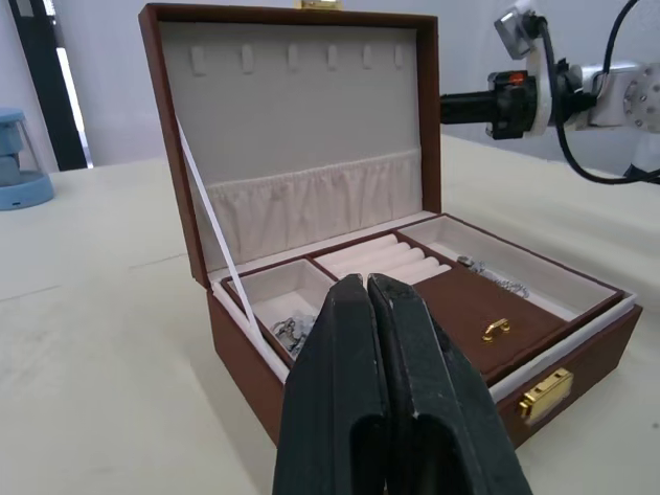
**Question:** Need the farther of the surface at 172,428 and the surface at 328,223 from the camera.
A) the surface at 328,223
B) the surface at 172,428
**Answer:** A

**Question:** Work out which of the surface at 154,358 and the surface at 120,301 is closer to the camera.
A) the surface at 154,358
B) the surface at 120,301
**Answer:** A

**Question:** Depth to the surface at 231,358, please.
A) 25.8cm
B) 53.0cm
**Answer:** A

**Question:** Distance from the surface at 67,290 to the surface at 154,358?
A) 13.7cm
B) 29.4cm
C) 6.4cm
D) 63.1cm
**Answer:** A

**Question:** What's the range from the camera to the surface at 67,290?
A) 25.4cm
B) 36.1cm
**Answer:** B

